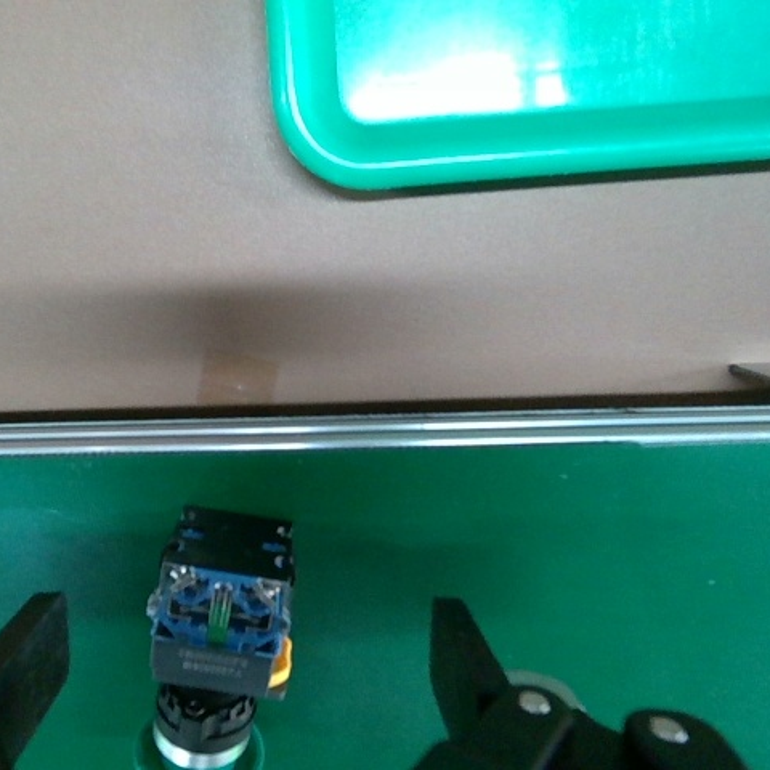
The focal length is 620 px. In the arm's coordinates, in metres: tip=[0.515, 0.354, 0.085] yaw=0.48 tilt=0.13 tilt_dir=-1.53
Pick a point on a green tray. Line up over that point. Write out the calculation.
Green tray: pixel (400, 92)
Spot straight below the gripper: (255, 613)
Gap right in the image ~ 0.044 m
Gap up in the image ~ 0.144 m
Image right, in the arm's axes = (cos(yaw), sin(yaw)) = (cos(0.48), sin(0.48)) = (0.887, 0.462)
Image up, in the arm's axes = (-sin(yaw), cos(yaw)) = (-0.462, 0.887)
Move = gap right * image right + gap up * image up = 0.044 * (0.887, 0.462) + 0.144 * (-0.462, 0.887) = (-0.028, 0.148) m
Target = tip + move = (0.515, 0.354) + (-0.028, 0.148) = (0.487, 0.502) m
Distance to move = sqrt((-0.028)**2 + 0.148**2) = 0.151 m
Lined up already (within 0.02 m)? 0.151 >= 0.02, so no
